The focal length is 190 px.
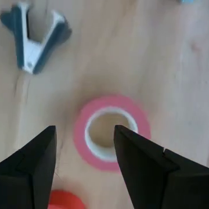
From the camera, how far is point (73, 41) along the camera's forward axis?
16.8 centimetres

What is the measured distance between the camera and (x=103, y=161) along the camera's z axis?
0.156 m

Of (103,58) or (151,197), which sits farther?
(103,58)

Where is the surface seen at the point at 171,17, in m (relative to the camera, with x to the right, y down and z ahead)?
(0.057, -0.075, 0.174)

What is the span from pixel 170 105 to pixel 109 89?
56mm

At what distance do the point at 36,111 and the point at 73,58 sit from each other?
60 millimetres

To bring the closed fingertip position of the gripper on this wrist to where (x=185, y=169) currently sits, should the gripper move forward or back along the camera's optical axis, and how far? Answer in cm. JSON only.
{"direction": "back", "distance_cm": 4.4}

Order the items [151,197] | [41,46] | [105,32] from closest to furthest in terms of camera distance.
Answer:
1. [151,197]
2. [41,46]
3. [105,32]

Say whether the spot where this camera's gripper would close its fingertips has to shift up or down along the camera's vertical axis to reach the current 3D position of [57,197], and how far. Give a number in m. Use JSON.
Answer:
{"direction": "down", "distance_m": 0.067}

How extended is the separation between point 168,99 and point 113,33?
3.00 inches

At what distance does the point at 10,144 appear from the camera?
17.1cm

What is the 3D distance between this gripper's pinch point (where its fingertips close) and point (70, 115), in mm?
69

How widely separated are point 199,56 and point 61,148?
147 millimetres

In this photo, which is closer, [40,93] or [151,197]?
[151,197]

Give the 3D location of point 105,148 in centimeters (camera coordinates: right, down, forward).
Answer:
(0.0, 4.0, 17.6)

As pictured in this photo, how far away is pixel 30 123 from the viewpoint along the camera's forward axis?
0.561 feet

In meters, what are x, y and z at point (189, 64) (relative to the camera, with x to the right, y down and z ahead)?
(0.073, -0.035, 0.179)

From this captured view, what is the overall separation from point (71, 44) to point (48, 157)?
11.7 centimetres

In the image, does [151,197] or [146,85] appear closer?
[151,197]

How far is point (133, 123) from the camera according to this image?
0.511 ft

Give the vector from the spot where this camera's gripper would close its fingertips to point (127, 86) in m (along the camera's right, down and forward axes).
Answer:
(0.029, -0.034, 0.067)

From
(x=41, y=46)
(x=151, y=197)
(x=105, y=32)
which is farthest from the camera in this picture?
(x=105, y=32)

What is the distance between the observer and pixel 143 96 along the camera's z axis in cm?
17.8

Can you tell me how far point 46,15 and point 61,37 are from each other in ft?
0.097

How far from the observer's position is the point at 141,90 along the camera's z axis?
17.7 centimetres

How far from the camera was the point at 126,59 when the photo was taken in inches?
6.84

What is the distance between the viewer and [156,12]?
172 millimetres
